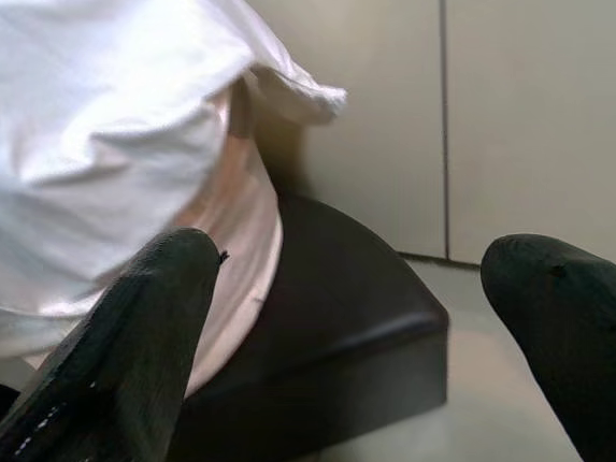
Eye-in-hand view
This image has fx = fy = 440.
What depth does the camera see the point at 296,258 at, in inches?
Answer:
The point at 296,258 lies at roughly 20.2 inches from the camera.
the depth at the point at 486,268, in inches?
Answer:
The distance from the camera to the point at 486,268 is 4.0 inches.
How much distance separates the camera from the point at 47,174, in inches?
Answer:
Relative to the camera, the point at 47,174 sits at a depth of 8.4 inches.
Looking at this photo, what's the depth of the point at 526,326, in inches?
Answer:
The distance between the camera and the point at 526,326 comes out to 3.4 inches.
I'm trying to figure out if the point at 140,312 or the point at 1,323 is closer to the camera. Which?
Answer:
The nearer to the camera, of the point at 140,312 and the point at 1,323, is the point at 140,312.
